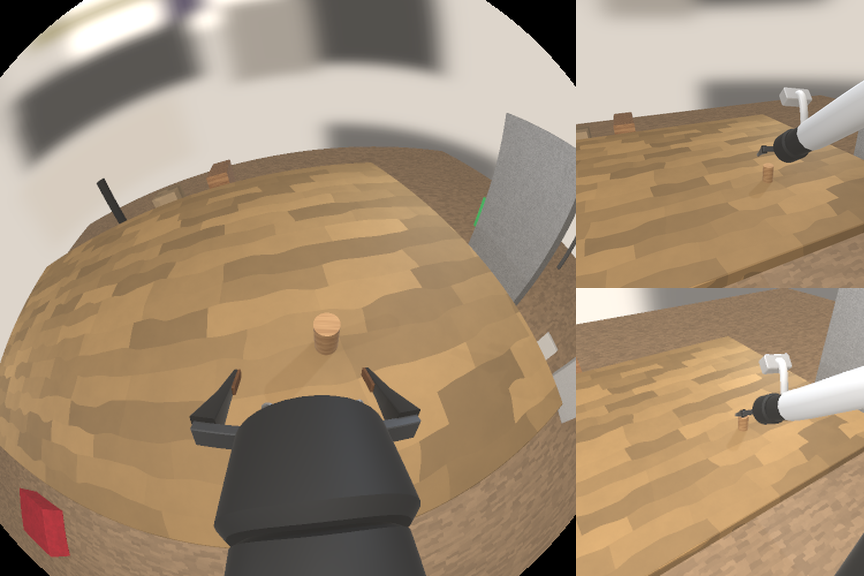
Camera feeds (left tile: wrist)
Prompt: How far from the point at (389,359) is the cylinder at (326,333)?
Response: 4in.

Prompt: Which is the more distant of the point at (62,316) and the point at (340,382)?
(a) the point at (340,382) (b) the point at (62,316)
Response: b

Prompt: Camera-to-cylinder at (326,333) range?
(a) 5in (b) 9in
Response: b

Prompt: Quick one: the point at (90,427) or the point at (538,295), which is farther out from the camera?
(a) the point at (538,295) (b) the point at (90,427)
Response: a

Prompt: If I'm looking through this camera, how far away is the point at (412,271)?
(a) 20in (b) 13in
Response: b

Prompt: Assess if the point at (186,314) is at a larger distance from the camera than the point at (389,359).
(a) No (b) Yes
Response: b

